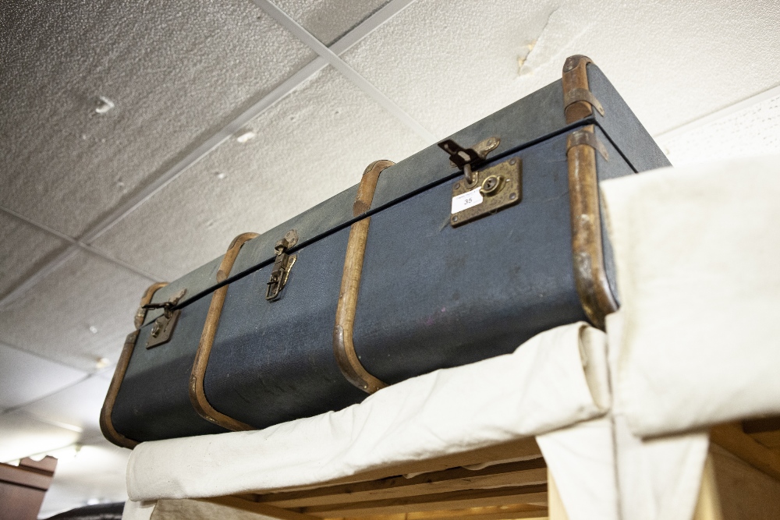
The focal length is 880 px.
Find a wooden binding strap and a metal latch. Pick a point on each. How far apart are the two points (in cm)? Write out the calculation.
Wooden binding strap: pixel (586, 200), depth ≈ 103.7 cm
Metal latch: pixel (482, 182), depth ≈ 117.2 cm
Difference across the image ≈ 11.5 cm
Depth difference = 117.2 - 103.7 = 13.5 cm
Straight-line distance = sqrt(difference across the image^2 + depth difference^2) = sqrt(11.5^2 + 13.5^2) = 17.7 cm
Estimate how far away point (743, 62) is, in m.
1.549
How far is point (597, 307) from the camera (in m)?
1.000
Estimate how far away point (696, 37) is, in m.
1.517
